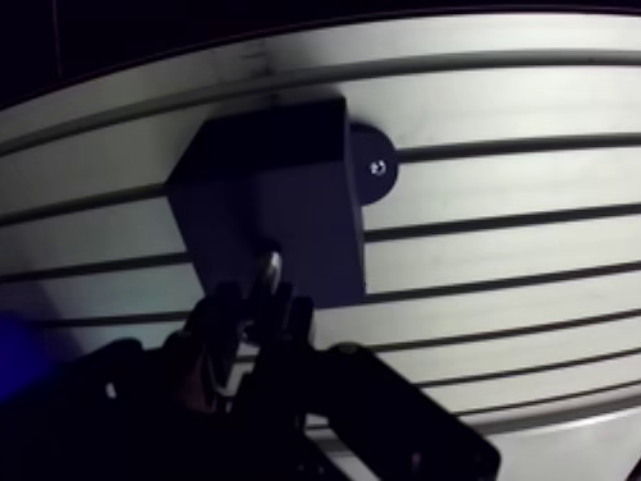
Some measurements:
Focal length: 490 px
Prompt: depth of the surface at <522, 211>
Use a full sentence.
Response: The surface at <522, 211> sits 27.1cm from the camera.

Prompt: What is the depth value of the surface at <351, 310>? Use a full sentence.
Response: The distance from the camera to the surface at <351, 310> is 32.5cm.

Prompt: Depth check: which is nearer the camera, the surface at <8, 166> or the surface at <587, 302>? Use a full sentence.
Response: Of the surface at <8, 166> and the surface at <587, 302>, the shallower in depth is the surface at <8, 166>.

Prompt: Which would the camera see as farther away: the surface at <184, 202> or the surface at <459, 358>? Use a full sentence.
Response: Checking the surface at <184, 202> against the surface at <459, 358>, the farther from the camera turns out to be the surface at <459, 358>.

